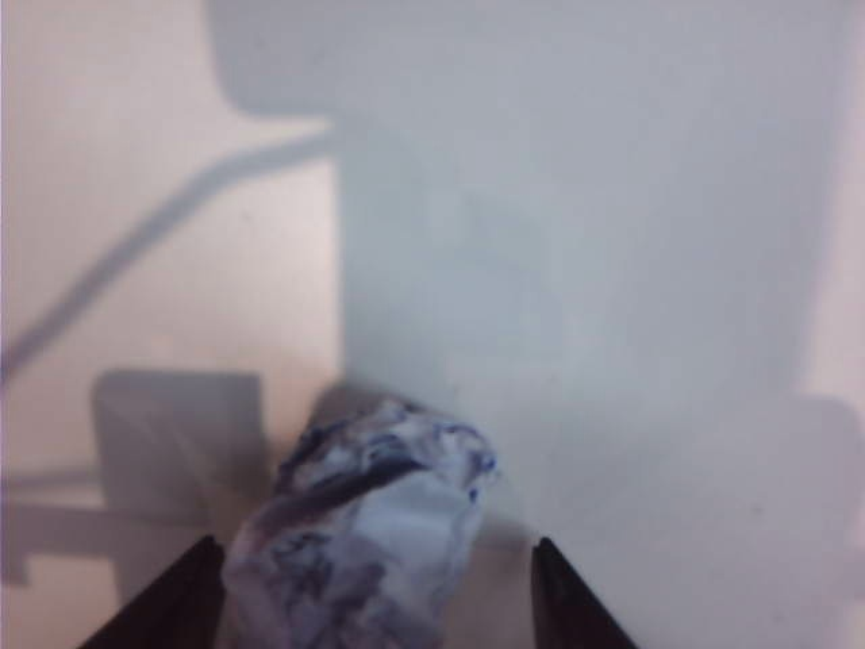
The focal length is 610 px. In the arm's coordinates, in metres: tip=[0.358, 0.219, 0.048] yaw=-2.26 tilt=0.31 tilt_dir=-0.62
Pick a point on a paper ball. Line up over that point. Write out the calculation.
Paper ball: at (365, 529)
Going straight down, the gripper lands at: (382, 561)
Gap right in the image: about 0.000 m
Gap up in the image: about 0.011 m
Image right, in the arm's axes = (cos(yaw), sin(yaw)) = (cos(-2.26), sin(-2.26)) = (-0.636, -0.772)
Image up, in the arm's axes = (-sin(yaw), cos(yaw)) = (0.772, -0.636)
Move = gap right * image right + gap up * image up = 0.000 * (-0.636, -0.772) + 0.011 * (0.772, -0.636) = (0.008, -0.007) m
Goal = tip + move = (0.358, 0.219) + (0.008, -0.007) = (0.366, 0.212) m
Length of the move = sqrt(0.008^2 + (-0.007)^2) = 0.011 m
Lined up to begin with (within 0.02 m)? 0.011 < 0.02, so yes
